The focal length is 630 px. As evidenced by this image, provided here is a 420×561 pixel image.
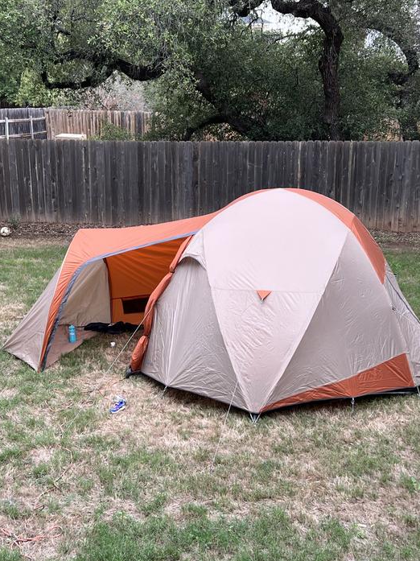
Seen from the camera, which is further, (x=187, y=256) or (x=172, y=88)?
(x=172, y=88)

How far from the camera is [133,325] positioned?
23.9ft

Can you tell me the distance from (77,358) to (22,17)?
714 centimetres

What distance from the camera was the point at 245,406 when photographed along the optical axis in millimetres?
5118

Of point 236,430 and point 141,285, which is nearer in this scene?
point 236,430

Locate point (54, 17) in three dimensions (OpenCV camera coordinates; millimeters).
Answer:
(-2800, -4730, 11249)

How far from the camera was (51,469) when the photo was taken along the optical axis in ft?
14.5

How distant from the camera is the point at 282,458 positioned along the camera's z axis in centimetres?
457

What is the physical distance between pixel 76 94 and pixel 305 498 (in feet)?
35.9

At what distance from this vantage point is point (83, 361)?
631cm

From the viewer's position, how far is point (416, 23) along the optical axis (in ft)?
44.1

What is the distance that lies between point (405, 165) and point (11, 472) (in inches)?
367

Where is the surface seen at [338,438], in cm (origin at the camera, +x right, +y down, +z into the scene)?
(99, 122, 486)

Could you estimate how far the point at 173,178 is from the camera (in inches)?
467

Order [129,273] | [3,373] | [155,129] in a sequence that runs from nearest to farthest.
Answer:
[3,373], [129,273], [155,129]

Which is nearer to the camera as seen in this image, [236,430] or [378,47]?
[236,430]

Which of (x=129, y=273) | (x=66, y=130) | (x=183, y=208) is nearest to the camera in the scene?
(x=129, y=273)

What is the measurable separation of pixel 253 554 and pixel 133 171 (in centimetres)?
928

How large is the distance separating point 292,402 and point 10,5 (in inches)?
352

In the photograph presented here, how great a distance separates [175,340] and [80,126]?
71.9 feet

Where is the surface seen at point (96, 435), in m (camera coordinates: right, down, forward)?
(-0.89, 1.21, 4.87)

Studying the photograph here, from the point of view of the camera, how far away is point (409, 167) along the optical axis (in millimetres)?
11478

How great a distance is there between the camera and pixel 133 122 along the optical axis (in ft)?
80.0
